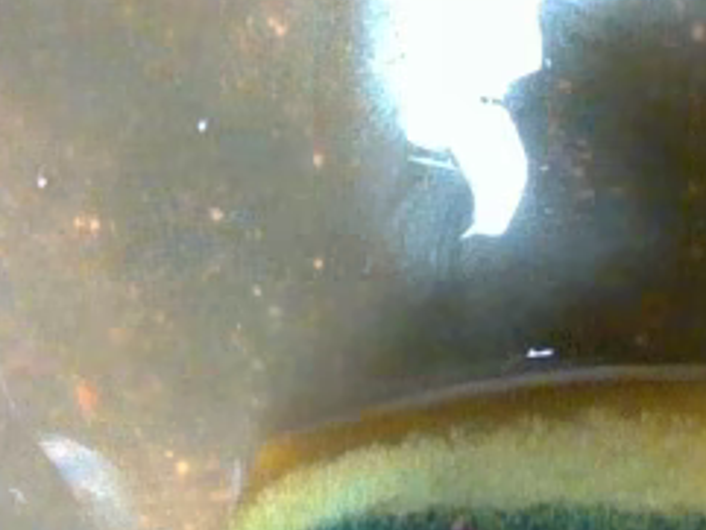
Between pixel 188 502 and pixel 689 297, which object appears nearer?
pixel 689 297

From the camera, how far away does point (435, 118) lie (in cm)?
10.4

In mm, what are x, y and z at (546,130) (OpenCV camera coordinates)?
(21, -15, 100)

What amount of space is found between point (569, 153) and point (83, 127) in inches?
2.27

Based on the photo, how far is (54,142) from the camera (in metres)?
0.120

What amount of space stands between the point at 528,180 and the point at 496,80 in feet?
0.037

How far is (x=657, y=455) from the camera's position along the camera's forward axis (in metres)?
0.095

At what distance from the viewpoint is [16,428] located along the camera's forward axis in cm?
13.1

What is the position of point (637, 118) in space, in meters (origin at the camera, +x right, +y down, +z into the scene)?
(0.030, -0.015, 0.097)

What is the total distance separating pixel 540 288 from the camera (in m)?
0.105

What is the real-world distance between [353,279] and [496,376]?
0.066 ft

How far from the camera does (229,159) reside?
0.371 feet

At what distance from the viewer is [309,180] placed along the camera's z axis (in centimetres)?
11.1

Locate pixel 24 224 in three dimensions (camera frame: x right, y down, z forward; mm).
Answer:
(-39, -5, 123)

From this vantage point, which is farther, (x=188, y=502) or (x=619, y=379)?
(x=188, y=502)

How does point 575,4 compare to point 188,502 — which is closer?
point 575,4

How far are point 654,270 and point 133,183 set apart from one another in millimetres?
62

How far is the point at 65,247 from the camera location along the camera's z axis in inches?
4.81

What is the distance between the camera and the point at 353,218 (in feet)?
0.361

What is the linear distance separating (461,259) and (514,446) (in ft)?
0.071
